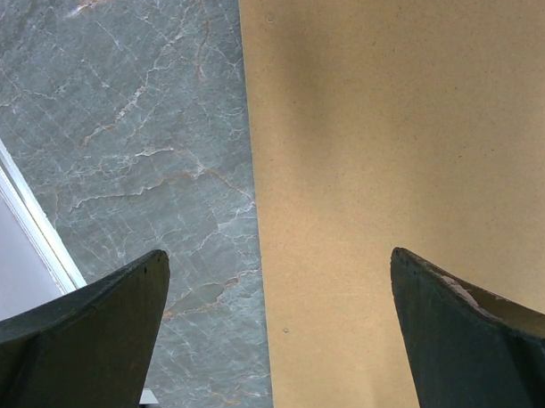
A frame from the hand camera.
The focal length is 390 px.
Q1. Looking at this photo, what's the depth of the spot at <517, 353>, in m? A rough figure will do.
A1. It's about 0.07 m away.

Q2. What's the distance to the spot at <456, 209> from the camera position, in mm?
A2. Depth: 203 mm.

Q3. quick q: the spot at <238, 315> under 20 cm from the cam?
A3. no

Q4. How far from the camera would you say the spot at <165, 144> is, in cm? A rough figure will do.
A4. The spot at <165, 144> sits about 22 cm away.

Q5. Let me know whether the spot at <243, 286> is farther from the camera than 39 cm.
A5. no

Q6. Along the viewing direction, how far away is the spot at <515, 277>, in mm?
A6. 214 mm, roughly.

